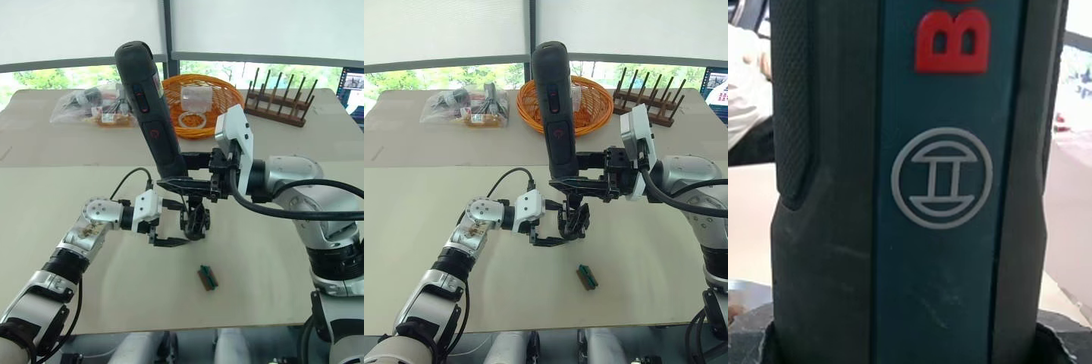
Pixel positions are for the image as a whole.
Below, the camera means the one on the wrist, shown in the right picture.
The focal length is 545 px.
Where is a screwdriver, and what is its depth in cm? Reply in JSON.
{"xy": [907, 207], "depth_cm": 6.2}
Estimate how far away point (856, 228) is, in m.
0.063
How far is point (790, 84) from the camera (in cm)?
6.3
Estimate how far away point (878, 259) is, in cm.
6.4
